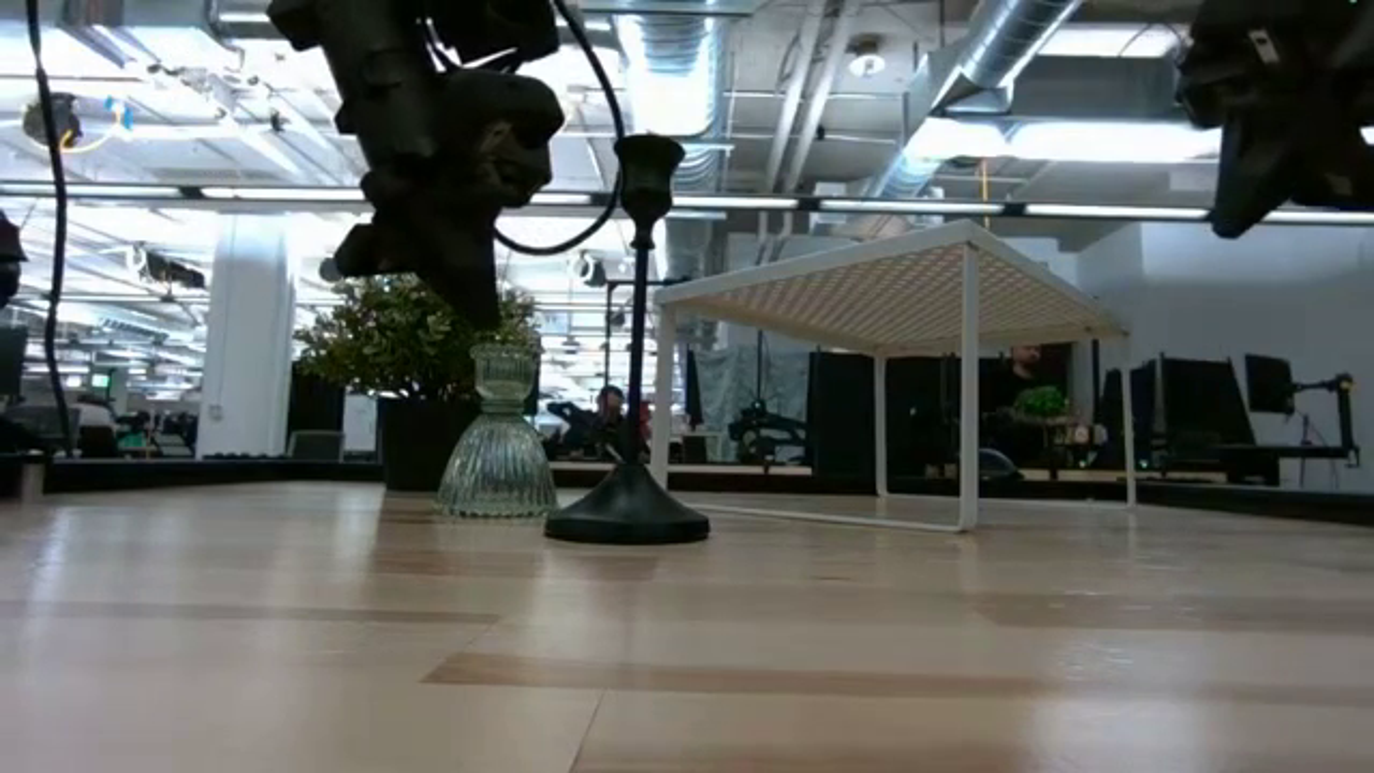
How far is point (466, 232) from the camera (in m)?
0.387
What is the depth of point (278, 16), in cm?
38.9
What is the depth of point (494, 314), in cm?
39.1
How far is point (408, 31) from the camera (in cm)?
39.2
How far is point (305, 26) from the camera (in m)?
0.402
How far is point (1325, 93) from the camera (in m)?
0.381
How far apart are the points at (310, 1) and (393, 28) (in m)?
0.051
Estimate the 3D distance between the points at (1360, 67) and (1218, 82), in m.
0.078
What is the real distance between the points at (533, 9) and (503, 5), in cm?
1.7
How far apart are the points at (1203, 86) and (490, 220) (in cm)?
46.2
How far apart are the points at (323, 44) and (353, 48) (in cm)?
2.5
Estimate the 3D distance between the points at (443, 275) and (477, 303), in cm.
2.7
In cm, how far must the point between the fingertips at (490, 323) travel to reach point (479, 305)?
1.3
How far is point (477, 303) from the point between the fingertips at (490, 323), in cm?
1.4
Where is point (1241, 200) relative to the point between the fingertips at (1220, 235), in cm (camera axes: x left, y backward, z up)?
-0.4, 1.1, 1.8
